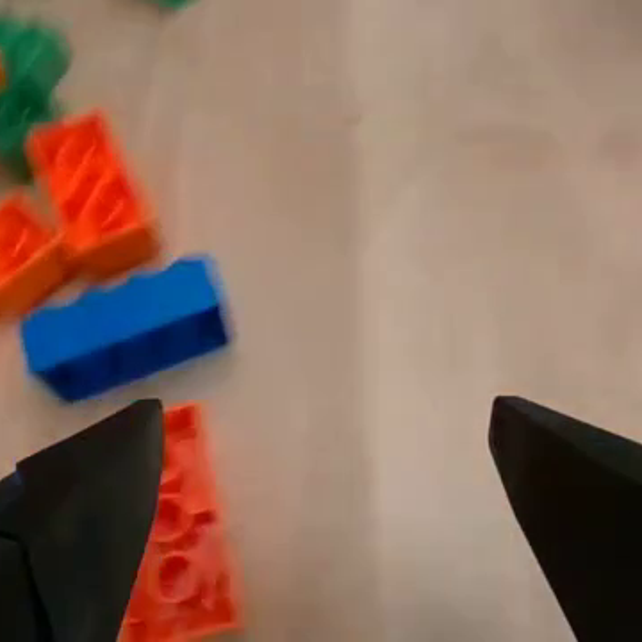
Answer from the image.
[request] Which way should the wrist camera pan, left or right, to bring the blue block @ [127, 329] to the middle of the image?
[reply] Left
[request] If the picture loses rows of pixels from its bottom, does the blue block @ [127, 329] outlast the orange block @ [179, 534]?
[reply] Yes
